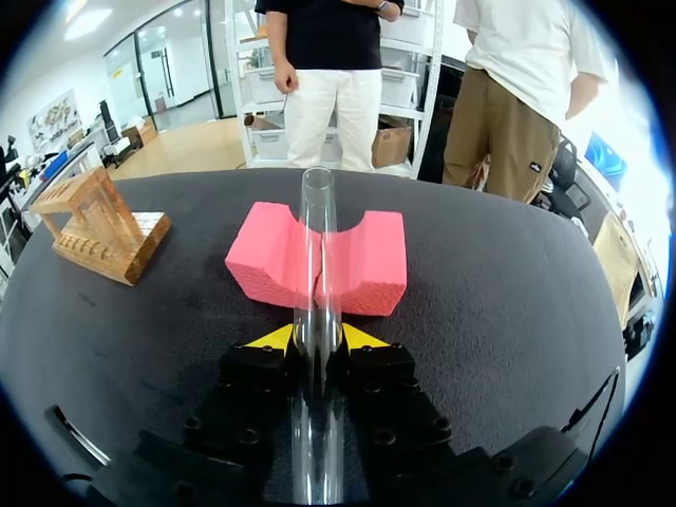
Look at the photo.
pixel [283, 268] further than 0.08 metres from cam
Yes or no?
Yes.

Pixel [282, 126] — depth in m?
~1.299 metres.

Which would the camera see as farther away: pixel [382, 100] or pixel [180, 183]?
Pixel [382, 100].

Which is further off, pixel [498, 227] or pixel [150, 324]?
Pixel [498, 227].

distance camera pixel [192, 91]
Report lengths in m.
~2.826 metres.

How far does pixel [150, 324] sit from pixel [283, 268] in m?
~0.101 metres.

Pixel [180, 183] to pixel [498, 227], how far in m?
~0.340 metres.

